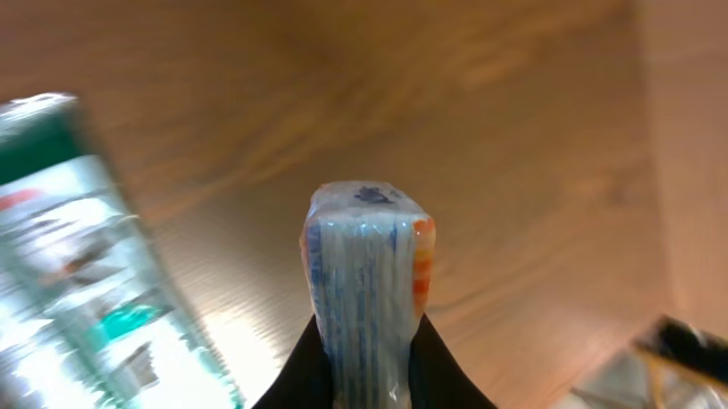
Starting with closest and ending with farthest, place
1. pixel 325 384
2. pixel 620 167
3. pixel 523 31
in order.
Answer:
pixel 325 384 < pixel 523 31 < pixel 620 167

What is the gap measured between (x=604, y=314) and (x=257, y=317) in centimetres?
46.8

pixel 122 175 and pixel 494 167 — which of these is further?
pixel 494 167

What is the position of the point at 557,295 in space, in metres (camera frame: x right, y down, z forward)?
(0.252, 0.119, 0.468)

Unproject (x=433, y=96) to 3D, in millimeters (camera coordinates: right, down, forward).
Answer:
(71, -104, 359)

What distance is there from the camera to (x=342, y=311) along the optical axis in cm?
6.7

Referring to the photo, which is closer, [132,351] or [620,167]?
[132,351]

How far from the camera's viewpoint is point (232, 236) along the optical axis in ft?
1.026

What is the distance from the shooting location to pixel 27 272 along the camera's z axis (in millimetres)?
253

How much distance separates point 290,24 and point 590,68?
350mm

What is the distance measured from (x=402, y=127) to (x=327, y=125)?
0.244 feet

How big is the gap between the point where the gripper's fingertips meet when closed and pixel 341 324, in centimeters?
3.0

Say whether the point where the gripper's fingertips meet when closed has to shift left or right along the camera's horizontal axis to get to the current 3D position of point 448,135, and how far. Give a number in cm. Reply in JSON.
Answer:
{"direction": "right", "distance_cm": 8.9}

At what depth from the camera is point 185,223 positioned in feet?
0.978

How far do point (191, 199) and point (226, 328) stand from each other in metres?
0.119

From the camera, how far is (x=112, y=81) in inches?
10.39

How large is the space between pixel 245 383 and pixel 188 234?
149mm

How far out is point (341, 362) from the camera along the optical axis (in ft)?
0.220

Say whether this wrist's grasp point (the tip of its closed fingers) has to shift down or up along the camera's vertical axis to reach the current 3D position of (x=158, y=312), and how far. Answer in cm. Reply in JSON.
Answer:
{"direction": "down", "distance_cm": 5.2}

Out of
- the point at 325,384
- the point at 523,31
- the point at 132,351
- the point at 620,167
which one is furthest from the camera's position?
the point at 620,167

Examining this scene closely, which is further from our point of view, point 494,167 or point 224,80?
point 494,167

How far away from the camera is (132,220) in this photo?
0.280 m

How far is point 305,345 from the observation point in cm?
6.8

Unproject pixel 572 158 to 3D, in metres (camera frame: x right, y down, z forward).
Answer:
(0.254, -0.053, 0.439)

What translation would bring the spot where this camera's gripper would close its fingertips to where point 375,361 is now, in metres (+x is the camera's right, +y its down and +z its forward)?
(0.003, -0.006, -0.027)

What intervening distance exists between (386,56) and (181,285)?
26.7 centimetres

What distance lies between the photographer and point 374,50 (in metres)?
0.331
